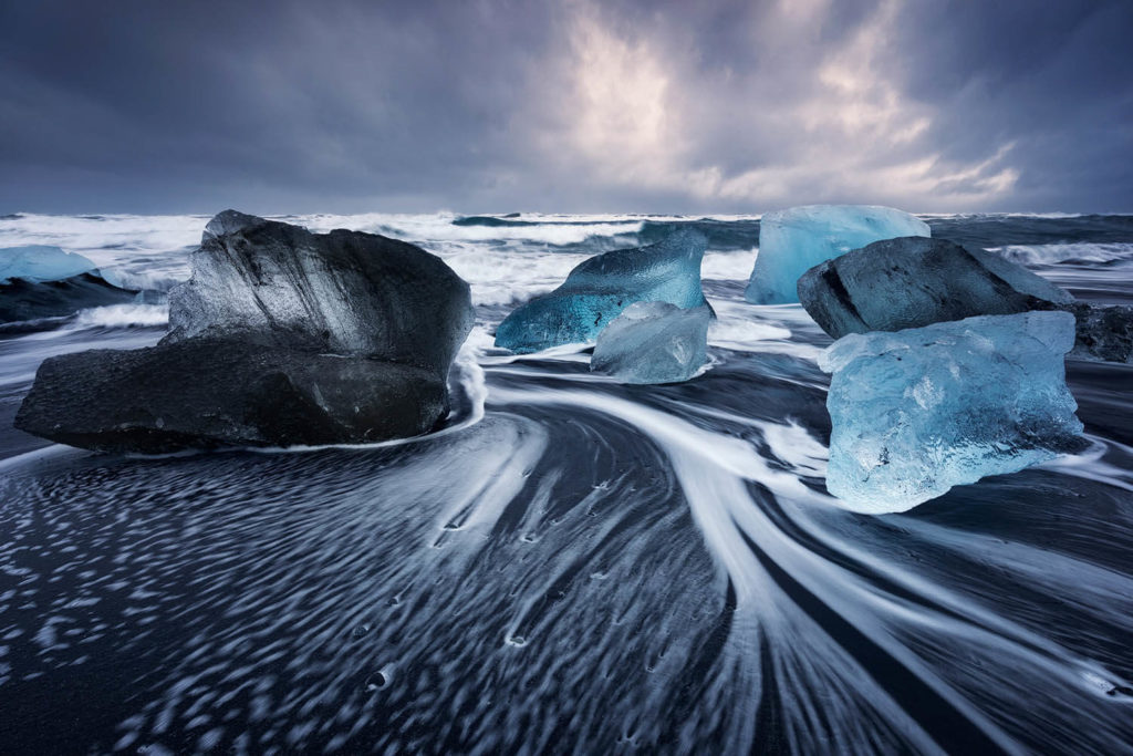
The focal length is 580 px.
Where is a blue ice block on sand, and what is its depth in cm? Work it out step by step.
Pixel: (947, 407)
Endpoints: (832, 445), (1063, 366)
Span in pixels = √((1063 − 832)² + (445 − 366)²) = 244 px
Real span ≈ 75.0 cm
Depth = focal length × real span / span in pixels = 580 × 75.0 / 244 = 178.3 cm
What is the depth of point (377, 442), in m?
2.218
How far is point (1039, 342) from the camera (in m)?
1.879
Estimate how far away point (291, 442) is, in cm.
215.5
